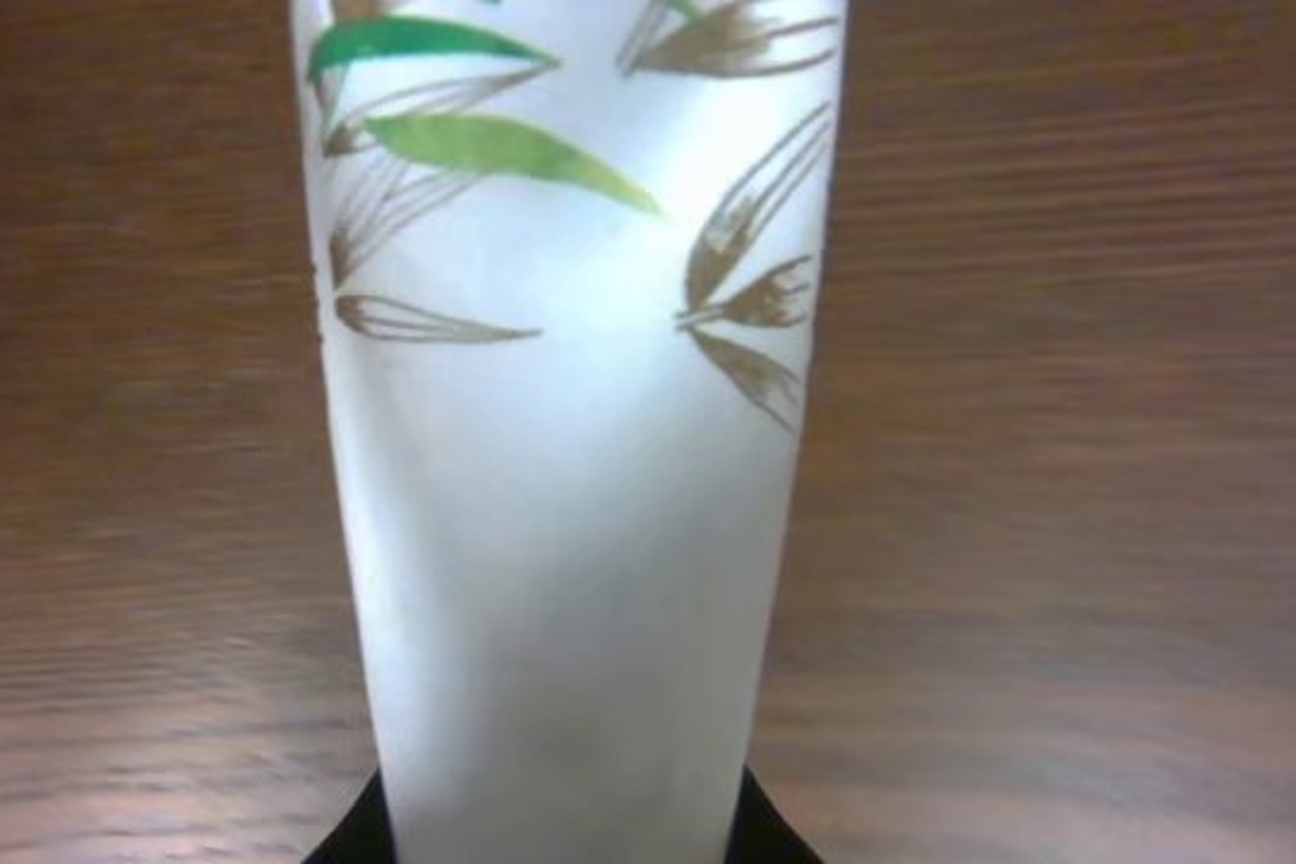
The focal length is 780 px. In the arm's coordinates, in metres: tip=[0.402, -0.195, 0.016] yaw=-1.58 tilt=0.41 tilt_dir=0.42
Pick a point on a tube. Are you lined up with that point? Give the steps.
Tube: pixel (529, 447)
Spot straight below the gripper: (589, 651)
Offset right in the picture ≈ 0.001 m
Offset up in the picture ≈ 0.034 m
Picture right, in the arm's axes = (cos(yaw), sin(yaw)) = (cos(-1.58), sin(-1.58)) = (-0.009, -1.000)
Picture up, in the arm's axes = (-sin(yaw), cos(yaw)) = (1.000, -0.009)
Move = offset right · picture right + offset up · picture up = 0.001 · (-0.009, -1.000) + 0.034 · (1.000, -0.009) = (0.034, -0.001) m
Target = tip + move = (0.402, -0.195) + (0.034, -0.001) = (0.436, -0.196) m
Distance to move = √(0.034² + (-0.001)²) = 0.034 m
Lined up (within 0.02 m)? 0.034 ≥ 0.02, so no
